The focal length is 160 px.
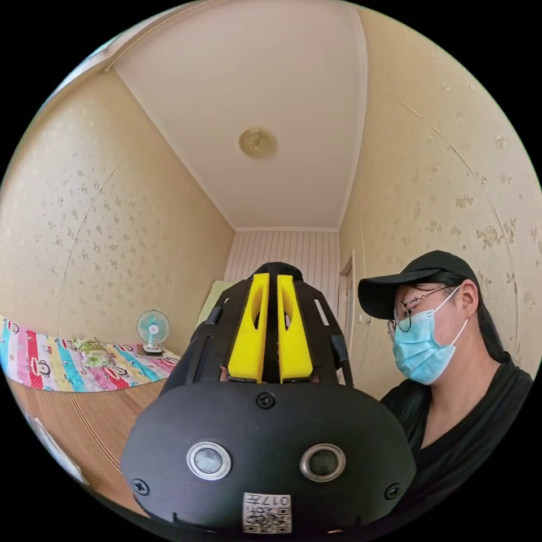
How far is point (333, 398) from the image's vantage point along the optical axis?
46 millimetres

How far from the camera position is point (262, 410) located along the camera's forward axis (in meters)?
0.043

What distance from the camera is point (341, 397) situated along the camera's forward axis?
46 mm

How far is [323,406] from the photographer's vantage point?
0.145ft

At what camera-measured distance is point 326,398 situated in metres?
0.046

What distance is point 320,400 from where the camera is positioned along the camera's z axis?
0.152ft

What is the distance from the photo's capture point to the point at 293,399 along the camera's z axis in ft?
0.154
